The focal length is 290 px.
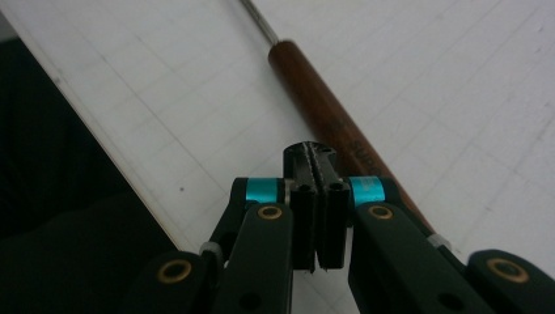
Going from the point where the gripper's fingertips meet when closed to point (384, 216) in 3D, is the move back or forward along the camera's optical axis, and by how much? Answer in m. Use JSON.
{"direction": "back", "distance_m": 0.046}

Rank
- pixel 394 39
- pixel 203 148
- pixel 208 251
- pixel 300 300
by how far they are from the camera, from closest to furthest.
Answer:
pixel 208 251 < pixel 300 300 < pixel 203 148 < pixel 394 39

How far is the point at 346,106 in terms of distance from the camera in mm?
149

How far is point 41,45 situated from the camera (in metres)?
0.185

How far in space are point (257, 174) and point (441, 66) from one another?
12.3 centimetres

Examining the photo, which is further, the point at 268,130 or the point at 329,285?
the point at 268,130

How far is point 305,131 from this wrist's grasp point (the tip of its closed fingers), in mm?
35

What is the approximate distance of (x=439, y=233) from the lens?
0.114 meters

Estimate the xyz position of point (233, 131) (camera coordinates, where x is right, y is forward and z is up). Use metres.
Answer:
(-0.022, 0.144, 0.013)

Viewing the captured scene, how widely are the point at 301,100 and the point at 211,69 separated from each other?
0.062 metres

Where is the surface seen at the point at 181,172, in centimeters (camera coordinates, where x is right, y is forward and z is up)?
(-4.5, 13.3, -0.7)

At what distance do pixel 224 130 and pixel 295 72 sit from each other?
46mm

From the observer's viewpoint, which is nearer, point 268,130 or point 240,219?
point 240,219

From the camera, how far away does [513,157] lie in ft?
0.426

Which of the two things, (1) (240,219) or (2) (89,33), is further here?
(2) (89,33)

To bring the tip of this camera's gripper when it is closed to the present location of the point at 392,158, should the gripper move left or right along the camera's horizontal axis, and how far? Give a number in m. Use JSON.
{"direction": "right", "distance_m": 0.044}

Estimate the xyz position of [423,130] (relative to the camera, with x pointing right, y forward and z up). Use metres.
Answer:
(0.072, 0.139, 0.013)

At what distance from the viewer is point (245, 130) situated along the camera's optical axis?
14.4cm

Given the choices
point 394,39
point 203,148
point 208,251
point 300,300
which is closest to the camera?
point 208,251

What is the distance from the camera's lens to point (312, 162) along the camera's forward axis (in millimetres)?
89

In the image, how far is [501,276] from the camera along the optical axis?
0.050 m

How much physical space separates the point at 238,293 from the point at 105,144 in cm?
13.0

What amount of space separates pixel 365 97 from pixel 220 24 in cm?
10.8

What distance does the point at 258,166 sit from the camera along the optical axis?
133 mm

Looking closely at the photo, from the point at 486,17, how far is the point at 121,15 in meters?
0.244

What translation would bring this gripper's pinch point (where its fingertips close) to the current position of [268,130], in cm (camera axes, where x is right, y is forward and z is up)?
(-1.3, 3.1, 2.0)

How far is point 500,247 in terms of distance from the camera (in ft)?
0.362
